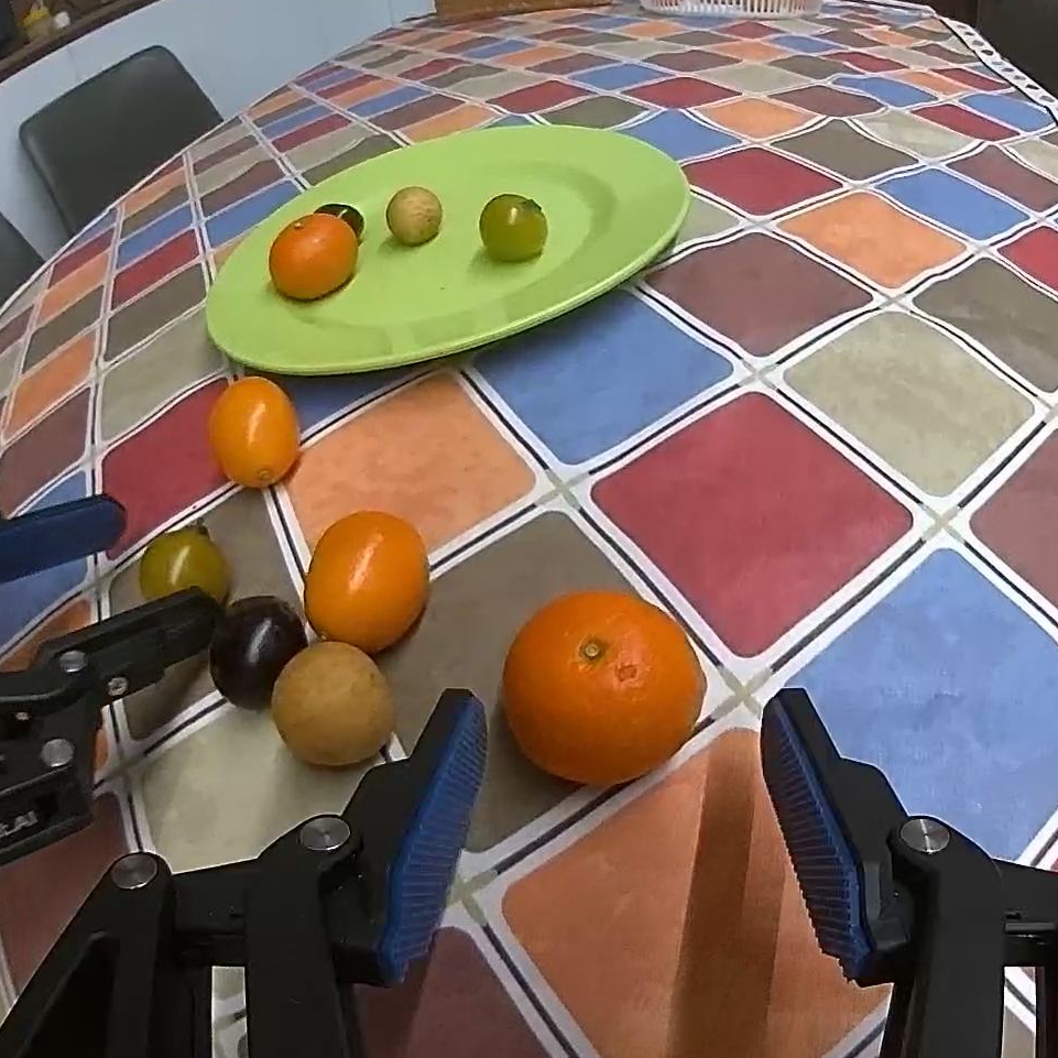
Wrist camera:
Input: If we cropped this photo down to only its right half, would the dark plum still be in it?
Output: no
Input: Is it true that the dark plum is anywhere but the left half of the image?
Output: no
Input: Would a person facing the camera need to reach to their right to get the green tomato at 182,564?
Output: yes
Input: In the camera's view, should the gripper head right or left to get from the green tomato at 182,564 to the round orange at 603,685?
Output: right
